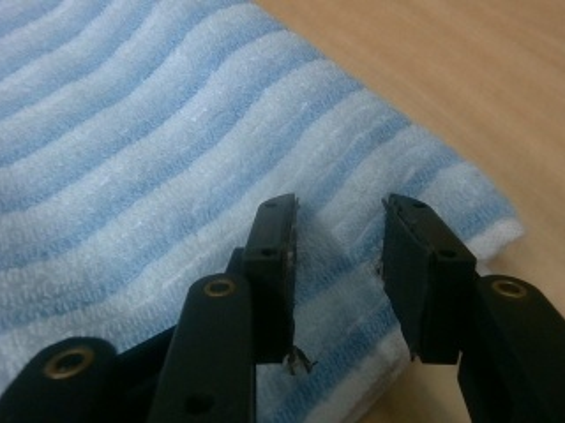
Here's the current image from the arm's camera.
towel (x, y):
(x=106, y=159)
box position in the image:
No box in this image
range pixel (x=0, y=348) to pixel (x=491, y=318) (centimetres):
10.9
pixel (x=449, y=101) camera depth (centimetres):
13.5
